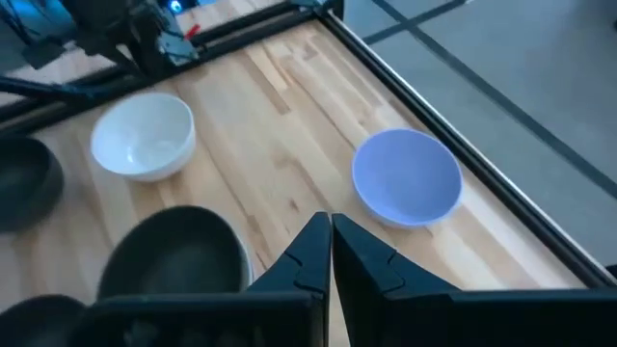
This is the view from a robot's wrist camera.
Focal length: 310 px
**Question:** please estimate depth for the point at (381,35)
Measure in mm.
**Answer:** Approximately 2042 millimeters.

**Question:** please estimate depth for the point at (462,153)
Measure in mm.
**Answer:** Approximately 520 millimeters.

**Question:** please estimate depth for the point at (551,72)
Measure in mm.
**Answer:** Approximately 1840 millimeters.

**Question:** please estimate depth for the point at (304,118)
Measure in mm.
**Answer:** Approximately 572 millimeters.

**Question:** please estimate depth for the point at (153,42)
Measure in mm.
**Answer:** Approximately 553 millimeters.

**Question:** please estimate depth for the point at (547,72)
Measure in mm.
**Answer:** Approximately 1840 millimeters.

